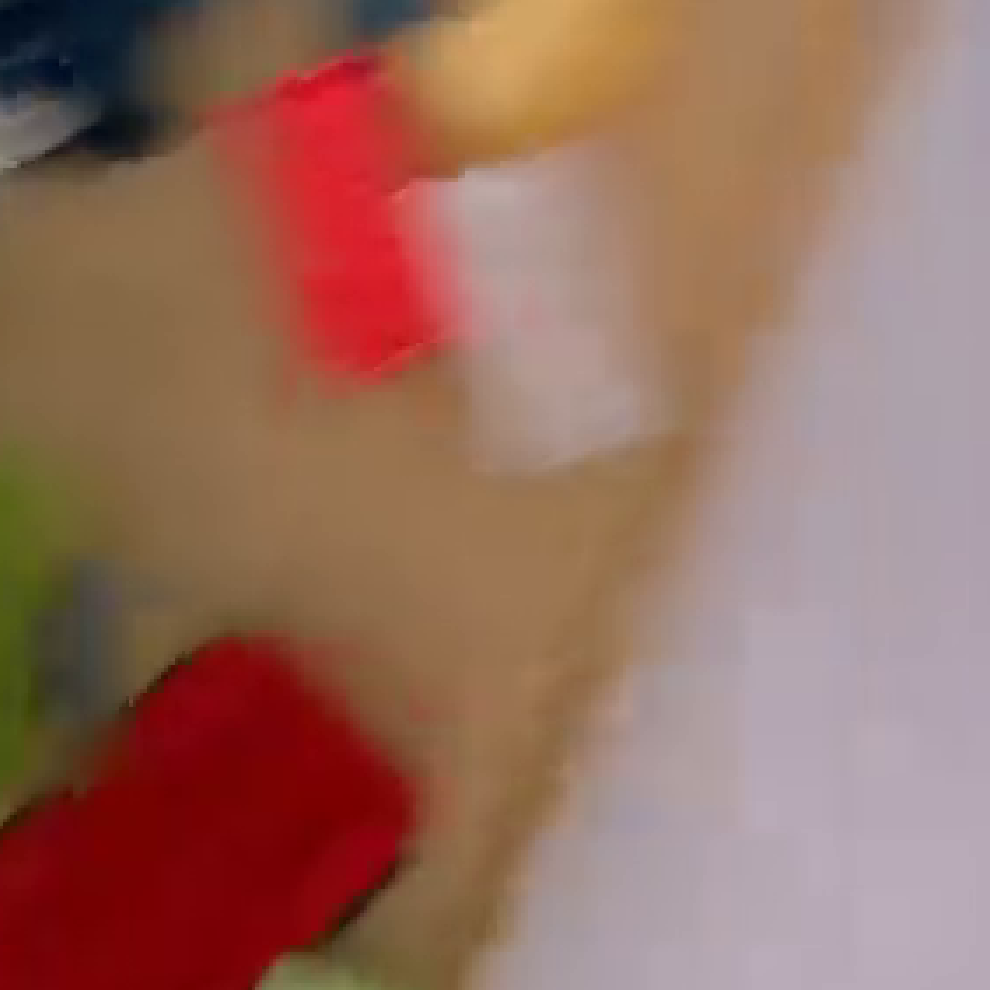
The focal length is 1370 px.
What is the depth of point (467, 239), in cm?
28.5
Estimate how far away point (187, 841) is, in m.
0.272
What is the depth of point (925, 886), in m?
0.295
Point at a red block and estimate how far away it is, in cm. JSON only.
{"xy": [323, 145], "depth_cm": 28.5}
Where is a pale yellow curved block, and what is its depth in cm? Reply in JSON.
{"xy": [557, 40], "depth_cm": 26.7}
